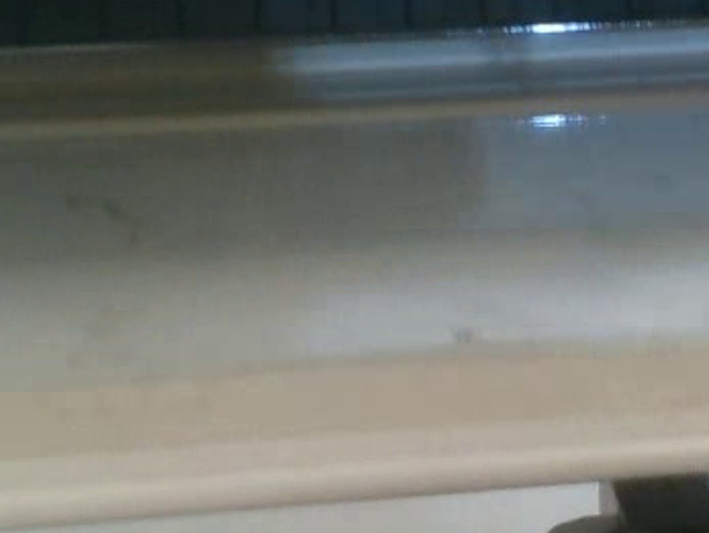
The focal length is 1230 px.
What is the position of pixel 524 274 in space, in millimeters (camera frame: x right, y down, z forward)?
(53, 3, 381)

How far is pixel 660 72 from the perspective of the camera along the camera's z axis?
1.321 ft

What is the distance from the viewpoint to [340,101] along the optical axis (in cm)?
39.8

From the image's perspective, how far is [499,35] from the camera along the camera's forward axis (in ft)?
1.328

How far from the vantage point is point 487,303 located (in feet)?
1.241

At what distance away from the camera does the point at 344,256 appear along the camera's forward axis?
382 mm

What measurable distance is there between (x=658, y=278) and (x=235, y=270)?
0.132 meters

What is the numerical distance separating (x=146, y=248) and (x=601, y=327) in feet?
0.467

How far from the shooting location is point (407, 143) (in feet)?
1.295

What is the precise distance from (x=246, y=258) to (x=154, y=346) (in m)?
0.038

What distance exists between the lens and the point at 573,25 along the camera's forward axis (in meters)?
0.406

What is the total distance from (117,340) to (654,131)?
182 mm

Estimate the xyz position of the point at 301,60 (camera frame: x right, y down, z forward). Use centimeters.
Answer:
(-1.7, -6.6, 40.1)

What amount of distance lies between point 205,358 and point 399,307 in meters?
0.060

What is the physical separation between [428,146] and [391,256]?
1.56 inches

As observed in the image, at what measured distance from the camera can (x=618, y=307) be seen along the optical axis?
38.0 centimetres

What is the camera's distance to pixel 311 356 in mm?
372

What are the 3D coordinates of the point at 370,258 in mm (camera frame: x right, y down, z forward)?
(5, -3, 382)
